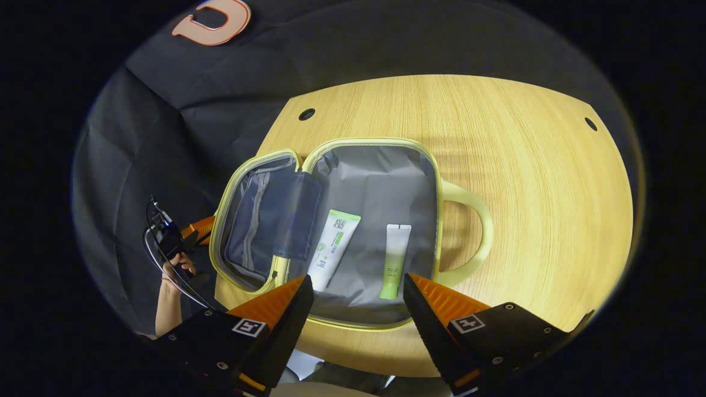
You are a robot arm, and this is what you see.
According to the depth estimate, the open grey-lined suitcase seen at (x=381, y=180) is 13.4 in from the camera.
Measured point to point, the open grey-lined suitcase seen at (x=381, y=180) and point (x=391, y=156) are 2.1 in apart.
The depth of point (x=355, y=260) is 11.7 in.
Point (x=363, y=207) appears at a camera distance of 13.2 in.
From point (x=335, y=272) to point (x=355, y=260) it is 1.6 in.
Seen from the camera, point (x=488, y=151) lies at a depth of 11.6 in.
